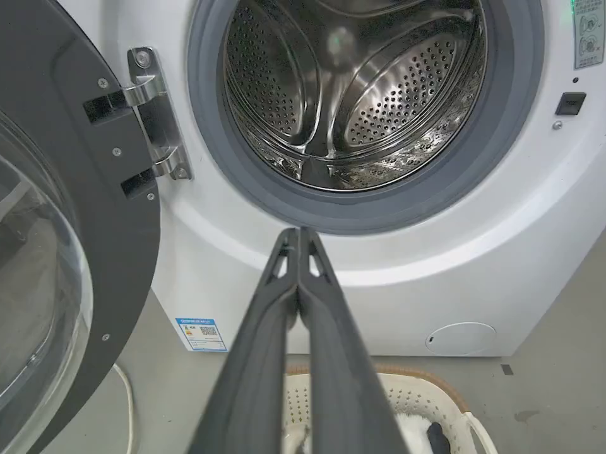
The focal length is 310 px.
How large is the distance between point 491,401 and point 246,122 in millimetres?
607

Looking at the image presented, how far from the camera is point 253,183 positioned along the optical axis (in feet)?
1.21

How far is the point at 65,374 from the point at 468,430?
0.43m

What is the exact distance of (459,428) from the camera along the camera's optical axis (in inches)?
15.20

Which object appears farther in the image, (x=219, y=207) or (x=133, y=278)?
(x=219, y=207)

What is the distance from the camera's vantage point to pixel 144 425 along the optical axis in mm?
536

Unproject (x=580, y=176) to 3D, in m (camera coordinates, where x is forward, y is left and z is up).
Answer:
(0.312, -0.292, 0.053)

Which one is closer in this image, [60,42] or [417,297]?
[60,42]

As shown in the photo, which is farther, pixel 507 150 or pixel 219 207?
pixel 219 207

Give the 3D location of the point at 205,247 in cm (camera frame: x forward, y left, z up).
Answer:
(41.4, 13.1, -2.7)

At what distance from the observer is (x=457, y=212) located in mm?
378

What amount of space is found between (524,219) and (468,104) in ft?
0.50

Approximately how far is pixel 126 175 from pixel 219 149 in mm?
99

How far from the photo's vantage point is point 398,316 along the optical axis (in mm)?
487

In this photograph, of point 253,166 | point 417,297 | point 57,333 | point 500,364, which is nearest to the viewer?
point 57,333

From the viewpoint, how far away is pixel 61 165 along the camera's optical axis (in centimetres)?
23.9

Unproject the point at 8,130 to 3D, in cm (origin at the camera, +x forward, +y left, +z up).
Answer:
(20.8, 20.8, 6.8)

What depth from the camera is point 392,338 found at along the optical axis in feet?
1.74

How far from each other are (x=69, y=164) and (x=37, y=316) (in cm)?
13.9

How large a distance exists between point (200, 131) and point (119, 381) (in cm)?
54.0

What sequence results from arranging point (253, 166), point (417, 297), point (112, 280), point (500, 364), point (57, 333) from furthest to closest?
point (500, 364) > point (417, 297) > point (253, 166) > point (112, 280) > point (57, 333)

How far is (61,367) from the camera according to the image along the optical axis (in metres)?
0.22

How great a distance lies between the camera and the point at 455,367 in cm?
57.5
